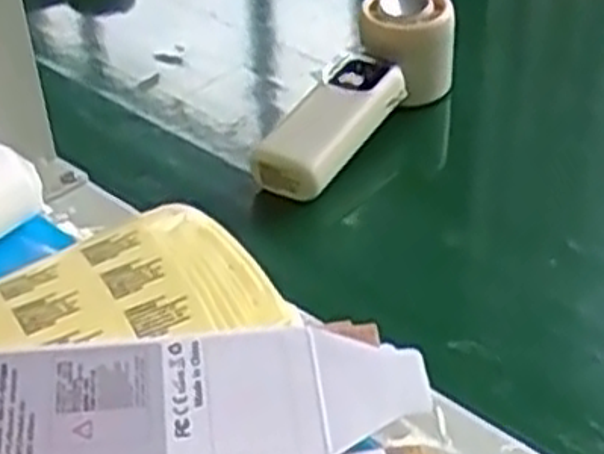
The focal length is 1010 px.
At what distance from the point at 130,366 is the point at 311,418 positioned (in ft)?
0.230

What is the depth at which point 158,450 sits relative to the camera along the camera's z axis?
13.96 inches

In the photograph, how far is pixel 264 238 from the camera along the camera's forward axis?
568 mm

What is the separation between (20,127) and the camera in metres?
0.516

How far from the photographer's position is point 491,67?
35.16 inches

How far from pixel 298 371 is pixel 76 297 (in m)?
0.100

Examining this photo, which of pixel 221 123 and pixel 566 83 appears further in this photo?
pixel 566 83

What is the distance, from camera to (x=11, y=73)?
46.8 centimetres

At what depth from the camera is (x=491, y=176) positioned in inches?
36.48

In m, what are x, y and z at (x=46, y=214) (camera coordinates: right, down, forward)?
(-0.126, -0.006, 0.509)

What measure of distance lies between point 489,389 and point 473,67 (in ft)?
1.270

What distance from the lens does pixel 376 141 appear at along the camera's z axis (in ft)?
1.899

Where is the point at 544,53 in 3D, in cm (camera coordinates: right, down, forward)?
(20.6, -14.8, 85.3)

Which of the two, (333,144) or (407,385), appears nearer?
(407,385)

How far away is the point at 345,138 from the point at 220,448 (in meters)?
0.240

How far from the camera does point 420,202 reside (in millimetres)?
599

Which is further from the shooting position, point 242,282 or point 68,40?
point 68,40

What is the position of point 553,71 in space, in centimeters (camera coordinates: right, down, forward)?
(21.6, -13.4, 86.1)

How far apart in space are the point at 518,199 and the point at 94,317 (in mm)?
594

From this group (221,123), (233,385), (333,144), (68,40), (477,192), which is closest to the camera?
(233,385)

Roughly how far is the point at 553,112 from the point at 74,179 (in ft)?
1.564

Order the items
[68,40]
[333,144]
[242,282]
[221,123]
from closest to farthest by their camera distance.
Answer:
1. [242,282]
2. [333,144]
3. [221,123]
4. [68,40]

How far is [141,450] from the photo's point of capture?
35.4cm
